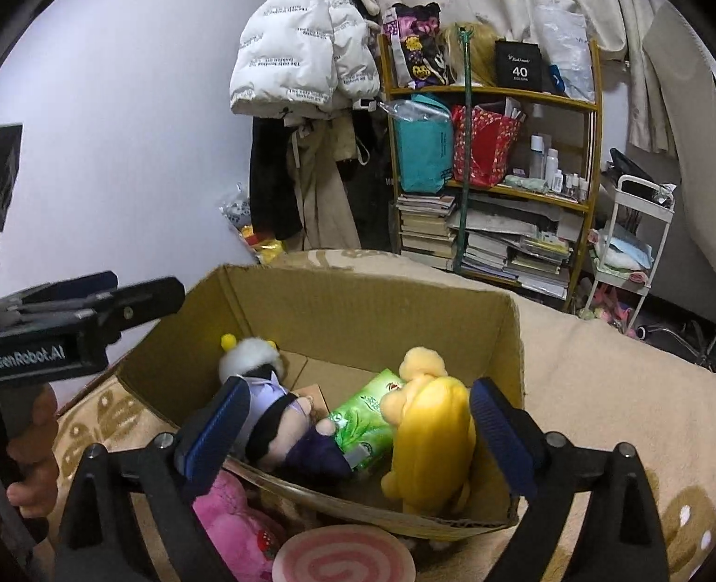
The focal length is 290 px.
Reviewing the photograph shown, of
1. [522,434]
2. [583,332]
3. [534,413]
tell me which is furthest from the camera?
[583,332]

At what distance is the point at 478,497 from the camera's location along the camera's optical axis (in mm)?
123

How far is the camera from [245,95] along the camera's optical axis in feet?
1.835

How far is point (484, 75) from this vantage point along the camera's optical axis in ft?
2.103

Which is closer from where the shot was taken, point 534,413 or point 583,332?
point 534,413

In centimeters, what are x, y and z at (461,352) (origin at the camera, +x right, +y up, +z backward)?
(8.1, -4.8, -21.2)

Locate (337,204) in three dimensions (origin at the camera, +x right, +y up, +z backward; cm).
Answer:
(-7.5, 31.7, -102.4)

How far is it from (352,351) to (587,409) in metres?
0.243

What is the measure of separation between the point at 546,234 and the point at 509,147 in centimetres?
31.8

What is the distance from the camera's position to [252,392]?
18.9 cm

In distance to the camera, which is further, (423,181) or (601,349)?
(423,181)

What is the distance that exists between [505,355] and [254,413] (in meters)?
0.171

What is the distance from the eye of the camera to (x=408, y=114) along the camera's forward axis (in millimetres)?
754

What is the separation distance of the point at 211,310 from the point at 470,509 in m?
0.259

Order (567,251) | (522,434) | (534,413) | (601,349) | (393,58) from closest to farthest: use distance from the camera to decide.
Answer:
(522,434), (534,413), (601,349), (393,58), (567,251)

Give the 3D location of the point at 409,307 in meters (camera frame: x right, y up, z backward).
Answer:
(0.037, -0.012, -0.206)

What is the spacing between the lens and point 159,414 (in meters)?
0.119

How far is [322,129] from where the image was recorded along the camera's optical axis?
88.9 cm

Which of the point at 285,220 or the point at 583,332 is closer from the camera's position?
the point at 583,332

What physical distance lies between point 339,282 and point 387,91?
2.834 feet

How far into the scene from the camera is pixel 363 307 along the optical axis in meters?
0.220

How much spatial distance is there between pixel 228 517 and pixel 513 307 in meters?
0.219

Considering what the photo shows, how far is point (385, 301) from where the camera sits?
8.27 inches
